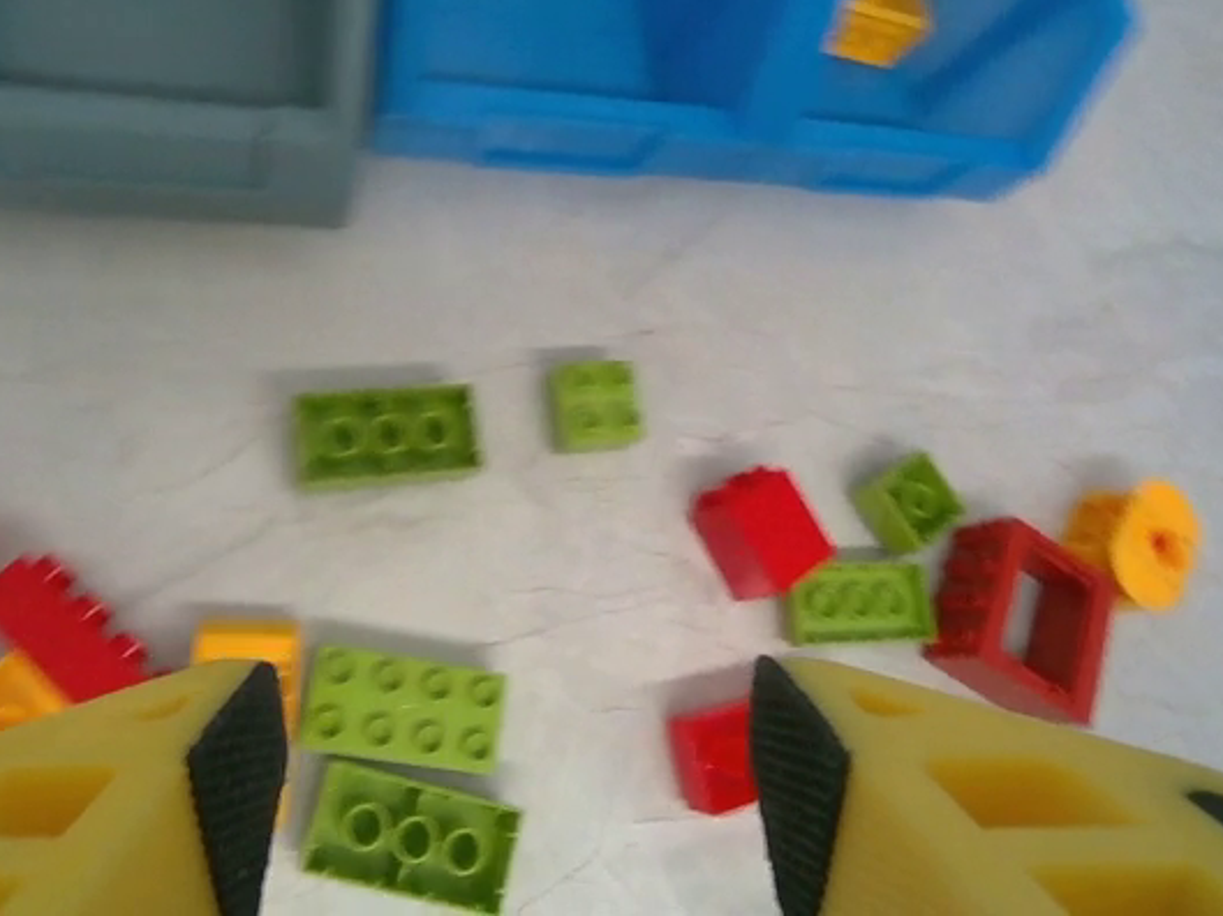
- Give me the width of the small green brick at x=909, y=505, please. (in m) Just the number.
= 0.04
- Is it the lime green studded plastic brick at x=387, y=833 or the small green brick at x=909, y=505 that's closer to the camera?
= lime green studded plastic brick
